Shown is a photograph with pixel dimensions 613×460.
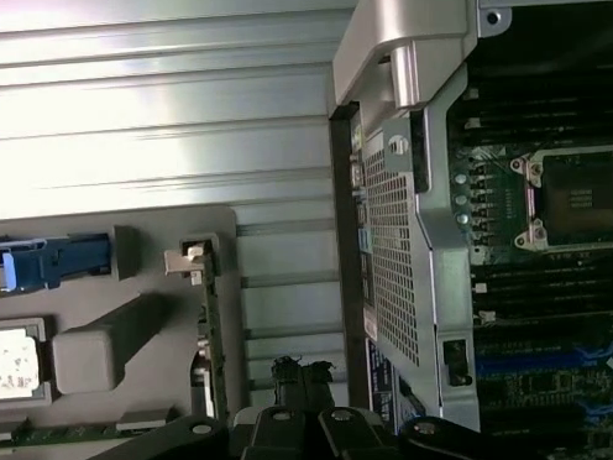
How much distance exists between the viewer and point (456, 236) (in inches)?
8.37

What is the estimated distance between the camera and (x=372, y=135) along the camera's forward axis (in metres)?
0.30

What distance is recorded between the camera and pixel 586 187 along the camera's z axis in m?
0.37

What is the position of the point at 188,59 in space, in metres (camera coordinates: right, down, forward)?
(-0.089, -0.129, 0.363)

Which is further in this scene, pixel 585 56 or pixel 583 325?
pixel 583 325

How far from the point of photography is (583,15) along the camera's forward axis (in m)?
0.23

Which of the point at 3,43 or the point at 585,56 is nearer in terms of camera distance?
the point at 585,56

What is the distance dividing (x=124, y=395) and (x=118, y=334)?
15.2 centimetres

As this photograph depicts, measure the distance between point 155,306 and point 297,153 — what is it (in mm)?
155

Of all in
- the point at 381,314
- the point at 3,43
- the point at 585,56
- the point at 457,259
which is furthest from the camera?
the point at 3,43

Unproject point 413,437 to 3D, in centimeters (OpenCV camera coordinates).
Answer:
(2.2, 4.3, 10.1)

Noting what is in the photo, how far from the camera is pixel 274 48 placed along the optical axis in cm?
36.7

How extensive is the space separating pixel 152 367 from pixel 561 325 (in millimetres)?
306

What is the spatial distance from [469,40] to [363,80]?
0.07m

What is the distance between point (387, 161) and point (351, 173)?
128 millimetres

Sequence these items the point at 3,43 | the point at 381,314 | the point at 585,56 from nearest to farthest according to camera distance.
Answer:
the point at 381,314 < the point at 585,56 < the point at 3,43

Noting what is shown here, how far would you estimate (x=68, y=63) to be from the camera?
35.7 cm

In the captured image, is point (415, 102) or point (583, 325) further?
point (583, 325)

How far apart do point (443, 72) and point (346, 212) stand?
15.9cm

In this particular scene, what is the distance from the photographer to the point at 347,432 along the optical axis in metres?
0.10

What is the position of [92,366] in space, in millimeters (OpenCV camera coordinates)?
(-100, 64, 219)

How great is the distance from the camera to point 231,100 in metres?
0.37

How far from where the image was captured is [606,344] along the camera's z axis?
37.2 cm
